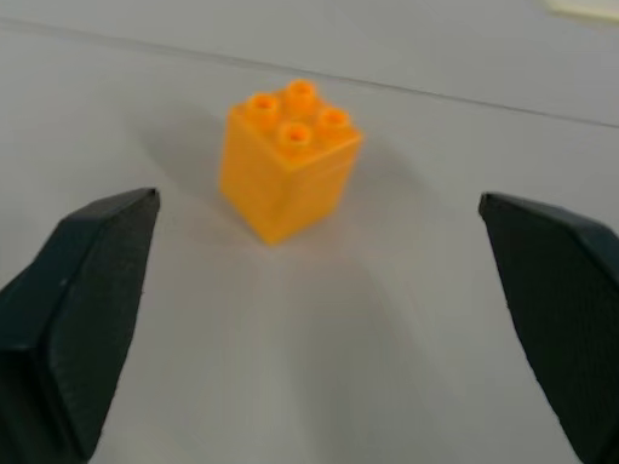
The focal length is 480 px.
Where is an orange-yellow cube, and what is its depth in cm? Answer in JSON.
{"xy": [292, 145], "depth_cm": 15.0}
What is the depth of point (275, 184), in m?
0.154
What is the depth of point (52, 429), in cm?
6.2
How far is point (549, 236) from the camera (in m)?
0.078
